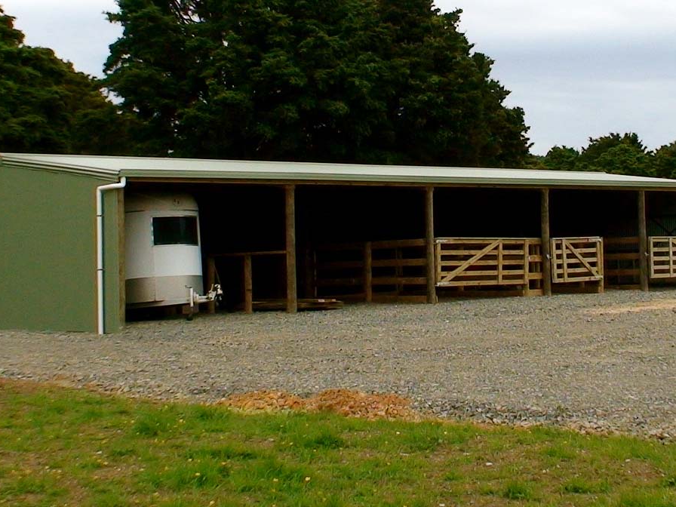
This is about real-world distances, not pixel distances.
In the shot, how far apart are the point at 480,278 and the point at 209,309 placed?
6.76 metres

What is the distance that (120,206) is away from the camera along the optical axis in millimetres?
16836

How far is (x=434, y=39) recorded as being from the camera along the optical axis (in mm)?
41926

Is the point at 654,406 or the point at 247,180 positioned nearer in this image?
the point at 654,406

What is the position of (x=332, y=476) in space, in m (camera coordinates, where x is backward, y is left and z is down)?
(-6.54, 0.04, 1.43)

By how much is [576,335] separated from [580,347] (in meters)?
1.42

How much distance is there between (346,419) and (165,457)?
1.81 m

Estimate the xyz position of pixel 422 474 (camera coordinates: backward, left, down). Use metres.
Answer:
(-6.62, -0.55, 1.43)

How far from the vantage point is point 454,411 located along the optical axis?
8.97 metres

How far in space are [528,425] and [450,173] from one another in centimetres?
1693

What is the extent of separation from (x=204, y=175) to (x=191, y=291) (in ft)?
8.34

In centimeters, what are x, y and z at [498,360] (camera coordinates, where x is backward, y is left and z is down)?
(-1275, -200, 133)

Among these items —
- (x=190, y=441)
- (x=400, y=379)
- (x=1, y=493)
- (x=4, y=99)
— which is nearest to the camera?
(x=1, y=493)

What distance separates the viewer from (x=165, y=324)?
1836 centimetres

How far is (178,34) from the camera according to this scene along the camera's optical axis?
123ft

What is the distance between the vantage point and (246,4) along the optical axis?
36.4m

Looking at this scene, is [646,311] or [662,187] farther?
[662,187]

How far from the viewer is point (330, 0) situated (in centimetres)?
3782

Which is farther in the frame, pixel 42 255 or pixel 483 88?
pixel 483 88

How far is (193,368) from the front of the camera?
1196 centimetres

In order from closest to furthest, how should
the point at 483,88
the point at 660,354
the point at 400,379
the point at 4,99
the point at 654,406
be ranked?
the point at 654,406, the point at 400,379, the point at 660,354, the point at 4,99, the point at 483,88

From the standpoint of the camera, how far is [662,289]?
89.2ft

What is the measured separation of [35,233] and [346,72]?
20.3 m
